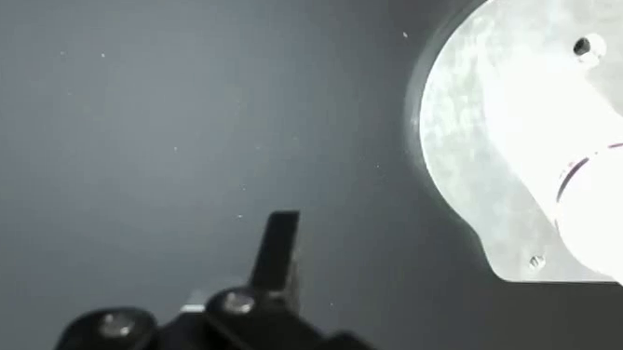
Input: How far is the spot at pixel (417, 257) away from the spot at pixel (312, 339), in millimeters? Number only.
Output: 293
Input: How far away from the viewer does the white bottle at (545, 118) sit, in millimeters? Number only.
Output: 323
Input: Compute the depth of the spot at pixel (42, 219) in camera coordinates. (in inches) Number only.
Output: 14.8
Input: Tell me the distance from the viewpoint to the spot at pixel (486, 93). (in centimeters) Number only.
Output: 32.2
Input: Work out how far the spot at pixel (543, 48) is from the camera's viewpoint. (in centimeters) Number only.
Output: 31.3
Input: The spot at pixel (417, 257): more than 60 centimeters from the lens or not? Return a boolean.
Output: False
